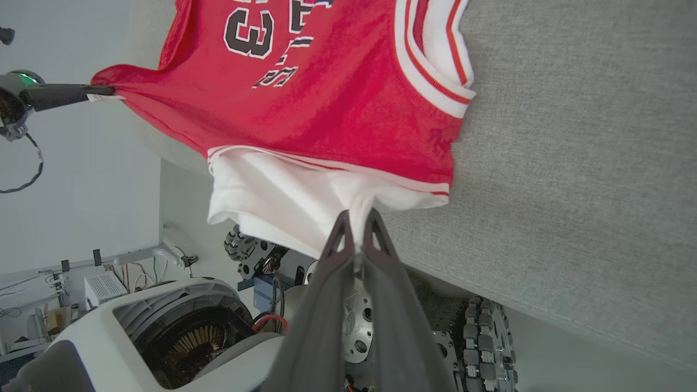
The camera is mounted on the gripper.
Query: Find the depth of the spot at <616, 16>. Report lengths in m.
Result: 0.129
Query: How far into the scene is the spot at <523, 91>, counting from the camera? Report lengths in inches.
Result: 6.1
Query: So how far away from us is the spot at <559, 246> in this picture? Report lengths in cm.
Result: 15.5
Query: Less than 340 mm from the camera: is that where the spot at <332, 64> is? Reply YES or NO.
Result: YES
